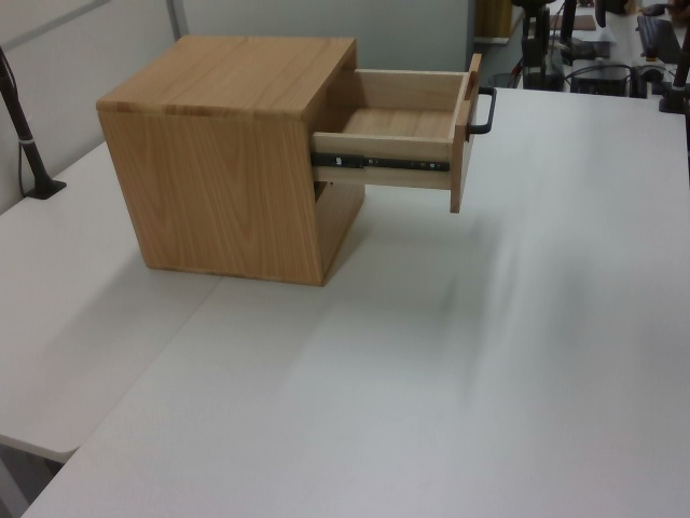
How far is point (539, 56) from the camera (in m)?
0.967
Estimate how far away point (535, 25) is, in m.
0.950
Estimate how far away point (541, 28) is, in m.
0.968
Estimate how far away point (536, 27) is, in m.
0.952
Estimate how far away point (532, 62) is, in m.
0.983
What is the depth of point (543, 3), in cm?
93.7
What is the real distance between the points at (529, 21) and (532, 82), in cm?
10.0
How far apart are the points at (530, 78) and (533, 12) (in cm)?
10.5
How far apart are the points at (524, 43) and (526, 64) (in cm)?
4.3
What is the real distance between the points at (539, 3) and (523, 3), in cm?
2.3
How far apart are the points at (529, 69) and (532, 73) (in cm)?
0.8
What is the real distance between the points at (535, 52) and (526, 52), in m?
0.012
